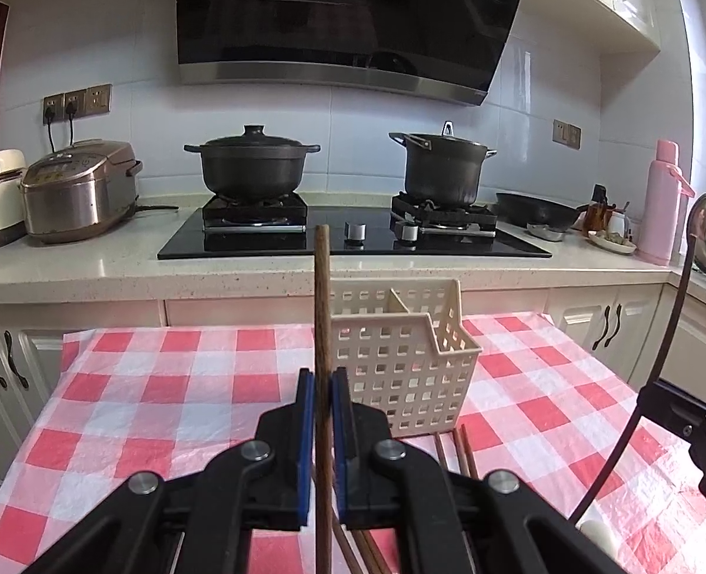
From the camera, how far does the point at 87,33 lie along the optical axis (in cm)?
67.3

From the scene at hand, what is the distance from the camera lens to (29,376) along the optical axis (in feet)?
1.563

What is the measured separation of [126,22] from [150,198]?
579 mm

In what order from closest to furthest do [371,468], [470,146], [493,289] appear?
[371,468] < [493,289] < [470,146]

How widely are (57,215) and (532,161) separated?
4.899 feet

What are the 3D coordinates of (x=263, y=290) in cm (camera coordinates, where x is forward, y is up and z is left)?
(51.3, -0.5, 12.8)

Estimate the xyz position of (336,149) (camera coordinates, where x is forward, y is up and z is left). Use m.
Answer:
(1.038, 0.411, 0.044)

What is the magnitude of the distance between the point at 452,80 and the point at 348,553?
1.107m

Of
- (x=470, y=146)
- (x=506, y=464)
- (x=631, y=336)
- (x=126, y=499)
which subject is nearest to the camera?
(x=126, y=499)

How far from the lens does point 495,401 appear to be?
411mm

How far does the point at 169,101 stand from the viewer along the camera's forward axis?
851mm

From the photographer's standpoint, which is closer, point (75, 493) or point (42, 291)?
point (75, 493)

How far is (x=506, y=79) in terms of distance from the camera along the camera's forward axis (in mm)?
1070

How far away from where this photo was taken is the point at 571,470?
29.5cm

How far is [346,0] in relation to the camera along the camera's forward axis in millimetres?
692

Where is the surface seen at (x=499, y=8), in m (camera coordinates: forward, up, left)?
(0.729, 0.769, -0.426)

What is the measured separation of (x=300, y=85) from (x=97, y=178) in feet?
2.051

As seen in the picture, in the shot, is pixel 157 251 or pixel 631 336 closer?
pixel 157 251

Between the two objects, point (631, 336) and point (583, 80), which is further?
point (583, 80)

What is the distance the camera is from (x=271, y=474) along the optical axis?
0.074m

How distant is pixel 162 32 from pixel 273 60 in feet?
1.245

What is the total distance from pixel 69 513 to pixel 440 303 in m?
0.420

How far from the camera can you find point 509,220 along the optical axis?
1099 mm
